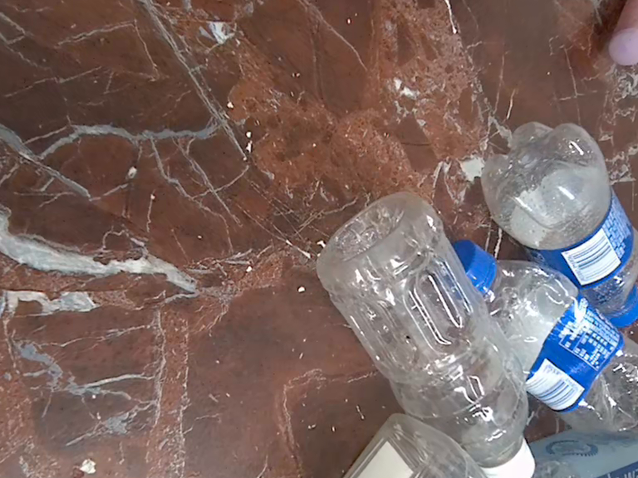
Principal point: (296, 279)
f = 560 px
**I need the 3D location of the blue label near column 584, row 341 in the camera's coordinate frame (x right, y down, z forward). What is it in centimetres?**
(16.7, 3.2, 32.5)

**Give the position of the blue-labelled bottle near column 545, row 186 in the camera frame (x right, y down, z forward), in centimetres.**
(13.2, -4.8, 29.6)

